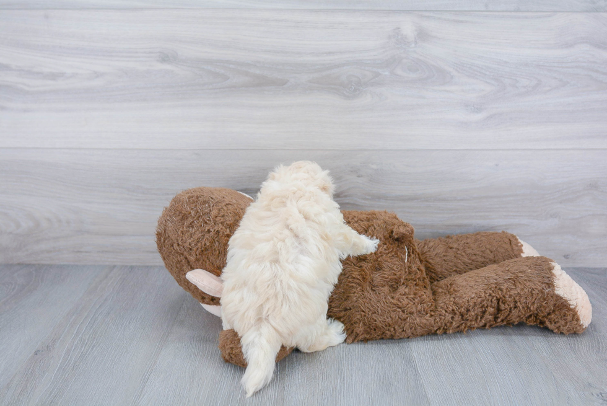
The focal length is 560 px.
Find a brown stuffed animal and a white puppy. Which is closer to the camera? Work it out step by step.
Brown stuffed animal: at (385, 274), depth ~ 74.4 cm
White puppy: at (286, 269), depth ~ 65.6 cm
Compare the depths: 65.6 < 74.4
Closer: white puppy
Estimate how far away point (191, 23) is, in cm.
82.1
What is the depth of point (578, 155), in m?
0.87
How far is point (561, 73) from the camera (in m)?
0.84
